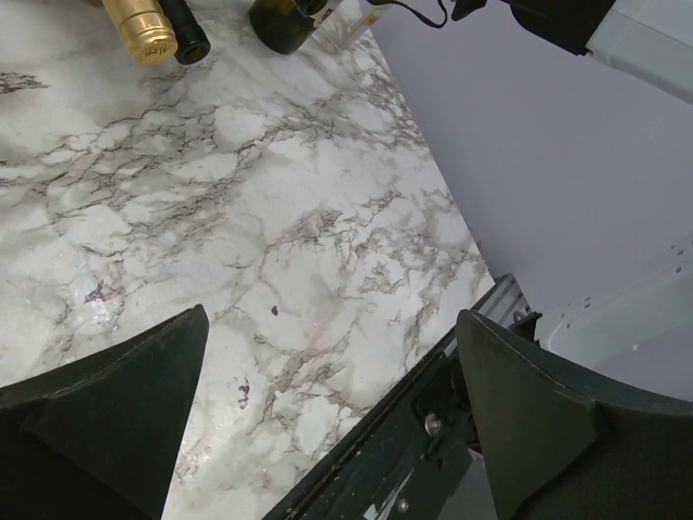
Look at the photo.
**Question:** So how far away from us is pixel (278, 452) in this picture in inches?
**Answer:** 14.1 inches

**Question:** Is the camera closer to pixel (141, 371) than to pixel (637, 25)? Answer yes or no.
**Answer:** yes

**Question:** Which of pixel (66, 350) and pixel (92, 421) is the camera farther from?
**Answer:** pixel (66, 350)

**Question:** how far is pixel (66, 350) from pixel (41, 473) in real life
Measure in inches.
**Answer:** 9.8 inches

**Question:** Say the depth of pixel (18, 251). Measure in inches.
**Answer:** 10.9 inches

**Question:** Give me the range from the camera to pixel (41, 473). Measure in inches.
**Answer:** 2.8 inches

**Question:** How far apart are pixel (637, 25) and pixel (141, 371) in real space, point to point in inches?
**Answer:** 12.8 inches

